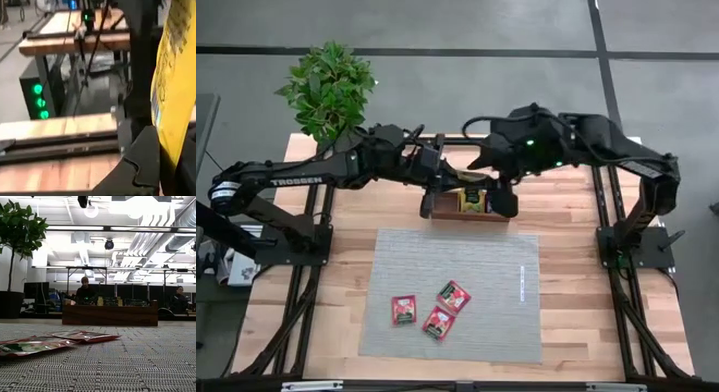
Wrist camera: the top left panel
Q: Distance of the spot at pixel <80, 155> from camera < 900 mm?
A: yes
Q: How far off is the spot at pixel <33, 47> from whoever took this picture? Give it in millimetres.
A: 1628 mm
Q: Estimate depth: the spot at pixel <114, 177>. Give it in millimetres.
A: 64 mm
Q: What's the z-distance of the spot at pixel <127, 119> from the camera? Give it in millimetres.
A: 673 mm
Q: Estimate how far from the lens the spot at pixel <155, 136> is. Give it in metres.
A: 0.093 m
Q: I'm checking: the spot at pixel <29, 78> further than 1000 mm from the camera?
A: yes
